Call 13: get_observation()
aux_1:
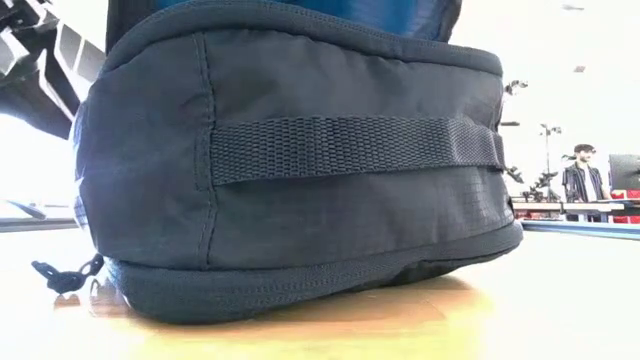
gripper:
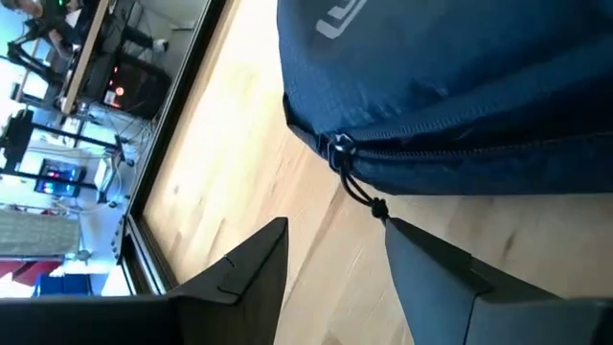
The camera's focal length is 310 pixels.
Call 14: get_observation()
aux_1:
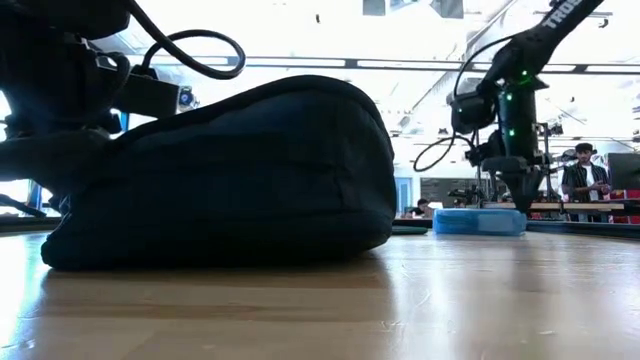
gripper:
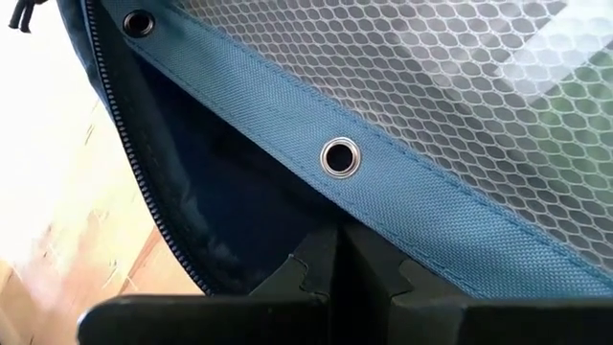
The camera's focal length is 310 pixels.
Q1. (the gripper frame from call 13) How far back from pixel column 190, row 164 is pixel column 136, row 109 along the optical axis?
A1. 259.1 cm

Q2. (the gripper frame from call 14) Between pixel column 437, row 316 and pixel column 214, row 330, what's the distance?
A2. 3.0 cm

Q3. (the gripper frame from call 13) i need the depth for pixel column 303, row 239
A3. 25.8 cm

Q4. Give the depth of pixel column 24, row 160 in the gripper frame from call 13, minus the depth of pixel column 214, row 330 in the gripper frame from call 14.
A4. 314.8 cm

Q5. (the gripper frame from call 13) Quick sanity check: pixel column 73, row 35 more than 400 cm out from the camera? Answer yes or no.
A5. No

